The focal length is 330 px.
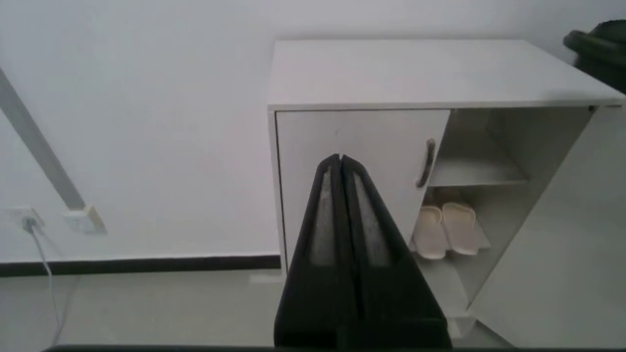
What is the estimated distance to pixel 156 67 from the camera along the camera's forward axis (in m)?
0.620

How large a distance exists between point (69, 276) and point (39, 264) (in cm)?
8.8

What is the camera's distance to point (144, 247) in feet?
3.132

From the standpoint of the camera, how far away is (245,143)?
736 millimetres

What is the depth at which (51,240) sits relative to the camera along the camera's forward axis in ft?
3.016

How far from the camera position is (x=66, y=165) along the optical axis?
75.3cm

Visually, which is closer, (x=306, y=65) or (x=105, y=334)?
(x=306, y=65)

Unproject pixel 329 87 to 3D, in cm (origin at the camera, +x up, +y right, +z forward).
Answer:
(11.7, 2.2, 43.1)

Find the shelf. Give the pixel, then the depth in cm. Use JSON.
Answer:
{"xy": [478, 176], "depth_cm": 60.6}

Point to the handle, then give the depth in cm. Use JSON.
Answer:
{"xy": [427, 163], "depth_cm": 46.4}

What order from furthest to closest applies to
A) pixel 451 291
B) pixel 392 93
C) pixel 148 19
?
pixel 451 291
pixel 148 19
pixel 392 93

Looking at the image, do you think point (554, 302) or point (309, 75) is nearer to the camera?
point (309, 75)

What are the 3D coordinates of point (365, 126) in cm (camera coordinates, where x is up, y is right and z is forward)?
(6.3, 6.7, 41.8)

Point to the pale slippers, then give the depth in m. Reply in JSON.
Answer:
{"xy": [449, 229], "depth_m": 0.748}

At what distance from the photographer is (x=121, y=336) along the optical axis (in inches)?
34.38

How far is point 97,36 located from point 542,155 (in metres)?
0.813

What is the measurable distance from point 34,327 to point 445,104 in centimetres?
119.0

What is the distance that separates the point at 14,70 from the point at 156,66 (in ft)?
0.867

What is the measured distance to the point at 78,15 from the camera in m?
0.562

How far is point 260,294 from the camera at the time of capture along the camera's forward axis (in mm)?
972
